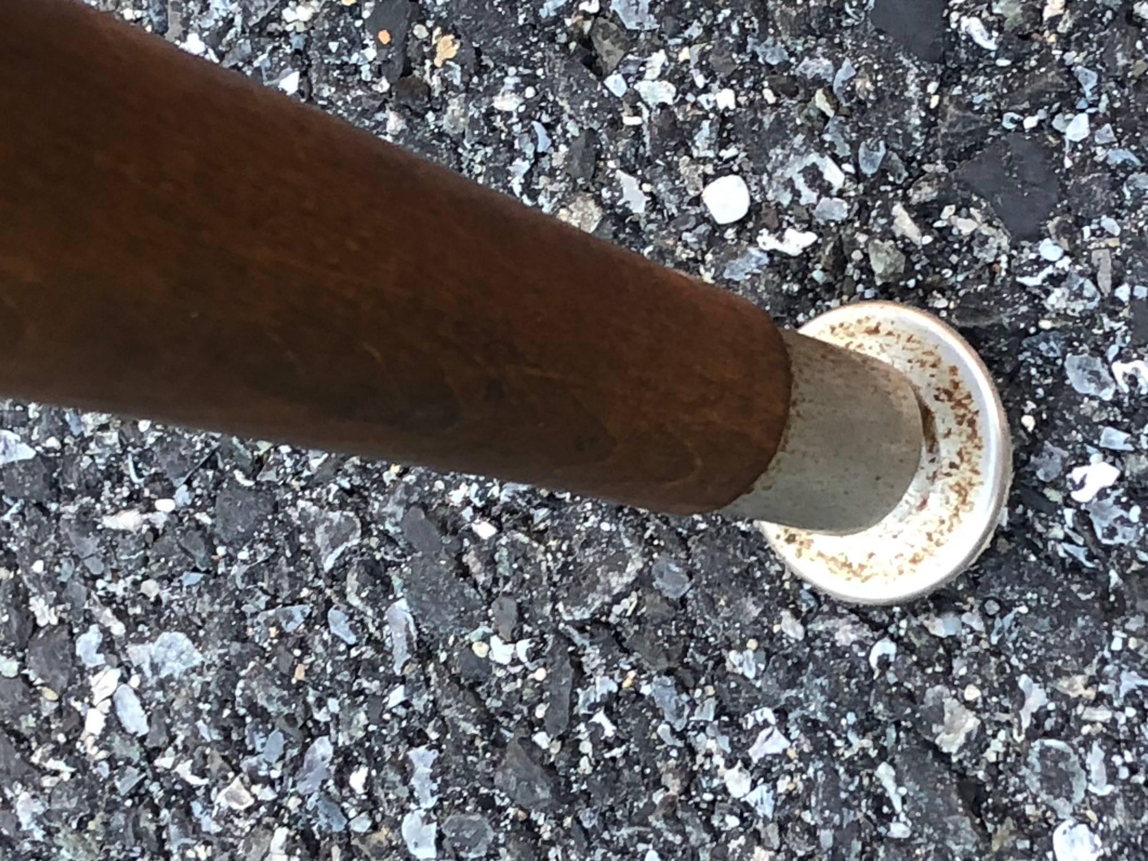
Input: Quick check: width of the white plastic foot glide in cm? Just the number.
Output: 3.6
Input: Depth estimate for the white plastic foot glide, please. Use cm. Just the number.
Output: 31.6
